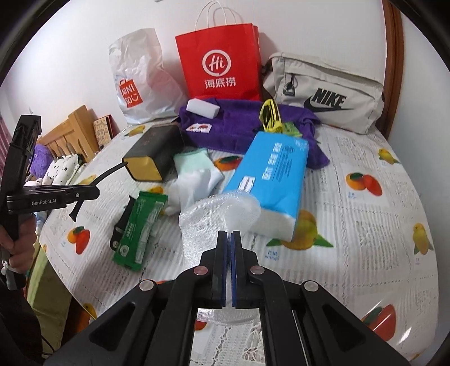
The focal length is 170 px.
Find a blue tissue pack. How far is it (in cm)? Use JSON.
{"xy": [270, 171], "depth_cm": 20.5}
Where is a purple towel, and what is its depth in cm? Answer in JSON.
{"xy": [236, 124], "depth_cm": 41.4}
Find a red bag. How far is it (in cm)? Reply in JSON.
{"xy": [221, 58], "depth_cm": 38.2}
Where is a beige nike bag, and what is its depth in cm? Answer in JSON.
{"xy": [346, 99], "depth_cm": 32.2}
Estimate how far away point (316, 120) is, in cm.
36.7
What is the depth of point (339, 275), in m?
0.158
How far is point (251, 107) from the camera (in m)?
0.449
